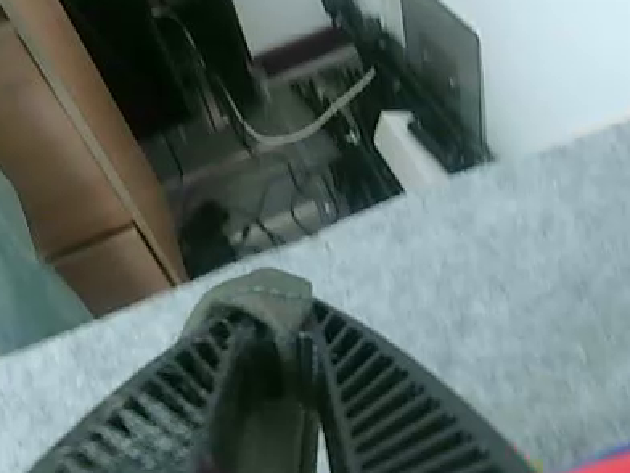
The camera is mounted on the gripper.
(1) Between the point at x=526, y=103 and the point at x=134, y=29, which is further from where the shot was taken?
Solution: point at x=134, y=29
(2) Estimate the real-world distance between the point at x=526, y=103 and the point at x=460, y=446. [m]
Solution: 0.86
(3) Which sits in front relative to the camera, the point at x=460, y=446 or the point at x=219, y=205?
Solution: point at x=460, y=446
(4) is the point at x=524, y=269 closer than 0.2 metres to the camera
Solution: No.
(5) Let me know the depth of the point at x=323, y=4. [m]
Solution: 1.46
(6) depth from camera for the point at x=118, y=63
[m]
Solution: 1.40
